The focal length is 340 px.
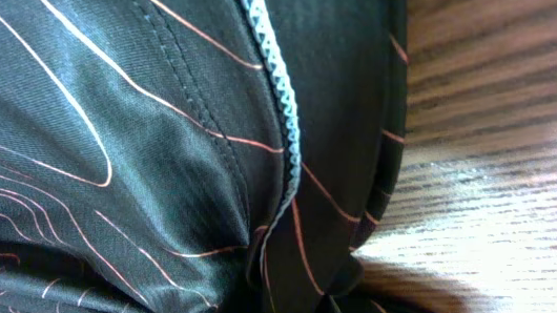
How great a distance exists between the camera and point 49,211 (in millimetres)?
105

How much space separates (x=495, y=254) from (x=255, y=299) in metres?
0.06

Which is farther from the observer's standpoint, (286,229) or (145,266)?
(145,266)

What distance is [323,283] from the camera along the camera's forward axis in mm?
77

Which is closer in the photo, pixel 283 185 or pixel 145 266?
pixel 283 185

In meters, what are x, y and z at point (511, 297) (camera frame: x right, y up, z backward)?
(0.058, -0.035, -0.085)

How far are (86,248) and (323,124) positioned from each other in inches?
3.45

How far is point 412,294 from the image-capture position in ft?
0.31

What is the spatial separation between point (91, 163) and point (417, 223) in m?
0.08

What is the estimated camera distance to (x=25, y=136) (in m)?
0.08

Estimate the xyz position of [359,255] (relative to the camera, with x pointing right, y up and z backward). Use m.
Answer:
(0.021, -0.026, -0.091)

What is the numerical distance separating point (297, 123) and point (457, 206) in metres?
0.04

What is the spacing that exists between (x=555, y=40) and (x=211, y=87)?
53 millimetres

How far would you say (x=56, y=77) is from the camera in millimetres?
68

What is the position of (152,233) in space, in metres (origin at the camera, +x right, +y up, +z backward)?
(-0.031, -0.019, -0.085)

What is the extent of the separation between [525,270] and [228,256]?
69 mm

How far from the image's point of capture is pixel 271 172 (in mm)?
69

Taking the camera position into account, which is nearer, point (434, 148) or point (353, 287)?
point (434, 148)

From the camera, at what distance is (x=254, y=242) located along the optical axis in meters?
0.08

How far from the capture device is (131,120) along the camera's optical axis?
0.229 ft

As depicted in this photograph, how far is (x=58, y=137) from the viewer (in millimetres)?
77
